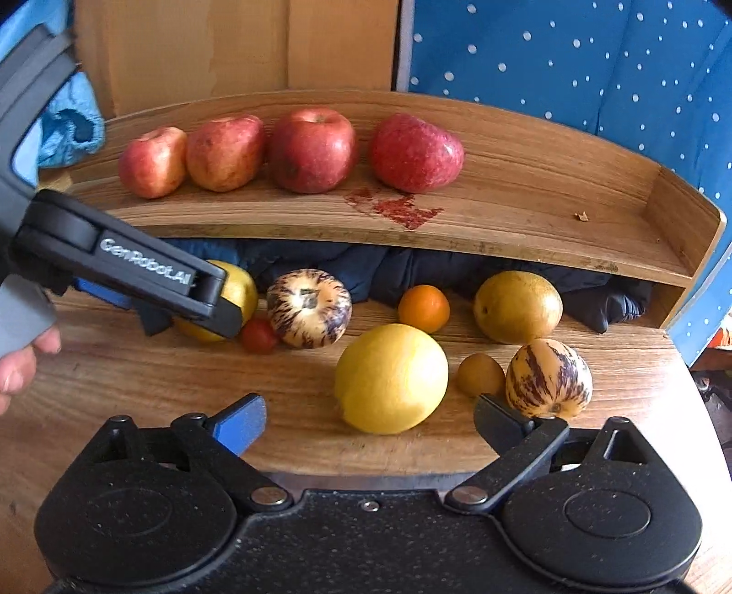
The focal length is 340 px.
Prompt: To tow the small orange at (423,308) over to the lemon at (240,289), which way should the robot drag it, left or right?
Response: Left.

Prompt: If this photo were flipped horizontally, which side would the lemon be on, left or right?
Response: Right.

